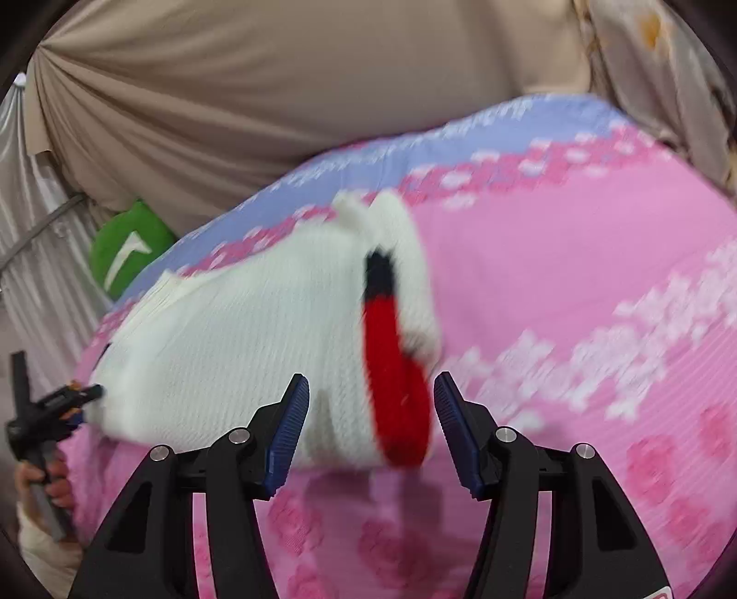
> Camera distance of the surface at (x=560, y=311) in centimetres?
15.5 cm
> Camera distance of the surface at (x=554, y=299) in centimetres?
16.3 cm
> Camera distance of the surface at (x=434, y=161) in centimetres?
36.7 cm
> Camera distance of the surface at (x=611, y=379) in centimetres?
11.3 cm
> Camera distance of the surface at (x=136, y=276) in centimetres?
64.6 cm
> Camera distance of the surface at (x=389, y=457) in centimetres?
11.3 cm
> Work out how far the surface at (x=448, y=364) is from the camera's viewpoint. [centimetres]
16.4 cm
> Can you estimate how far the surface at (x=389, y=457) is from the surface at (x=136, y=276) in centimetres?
90.9 cm
